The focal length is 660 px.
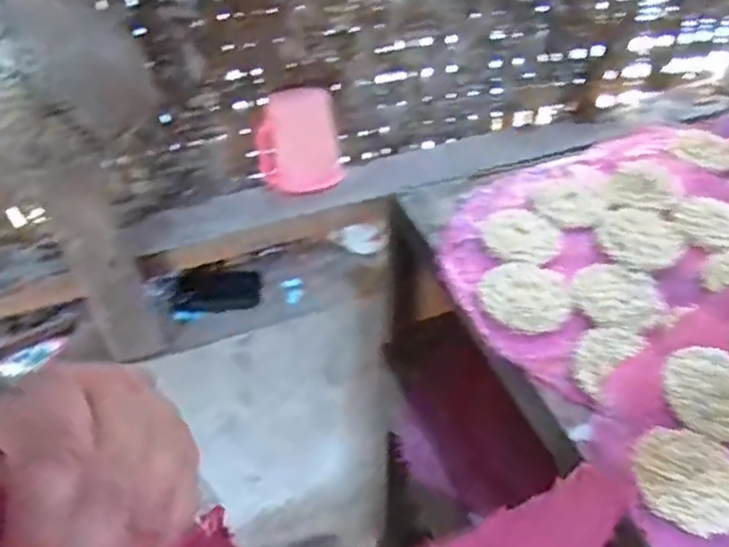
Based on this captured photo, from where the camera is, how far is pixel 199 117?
0.827 metres

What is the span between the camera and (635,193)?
675 millimetres

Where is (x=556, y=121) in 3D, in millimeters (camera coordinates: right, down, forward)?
(280, -222, 945)

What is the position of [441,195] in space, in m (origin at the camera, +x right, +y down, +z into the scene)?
(0.081, -0.082, 0.689)

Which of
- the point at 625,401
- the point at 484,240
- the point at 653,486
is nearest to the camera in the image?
the point at 653,486

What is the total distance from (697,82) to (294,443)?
0.854 meters

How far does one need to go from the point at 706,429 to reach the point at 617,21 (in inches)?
26.63

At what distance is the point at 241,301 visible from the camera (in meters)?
0.867

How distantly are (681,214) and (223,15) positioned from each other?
0.544 metres

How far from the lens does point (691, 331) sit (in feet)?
1.744

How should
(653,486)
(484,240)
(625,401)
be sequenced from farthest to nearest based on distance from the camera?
(484,240), (625,401), (653,486)

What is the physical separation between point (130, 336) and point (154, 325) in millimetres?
35

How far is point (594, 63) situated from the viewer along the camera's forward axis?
3.163ft

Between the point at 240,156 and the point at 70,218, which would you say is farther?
the point at 240,156

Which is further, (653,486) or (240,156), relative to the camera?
(240,156)

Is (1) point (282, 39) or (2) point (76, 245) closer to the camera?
(2) point (76, 245)

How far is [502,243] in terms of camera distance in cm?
62.3

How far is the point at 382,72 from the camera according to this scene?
87.9cm

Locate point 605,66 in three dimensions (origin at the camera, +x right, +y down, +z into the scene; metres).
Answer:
(0.363, -0.313, 0.973)

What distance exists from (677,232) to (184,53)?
1.855 feet

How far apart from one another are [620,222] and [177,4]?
525mm

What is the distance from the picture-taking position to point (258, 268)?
0.893m

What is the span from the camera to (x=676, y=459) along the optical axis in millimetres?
460
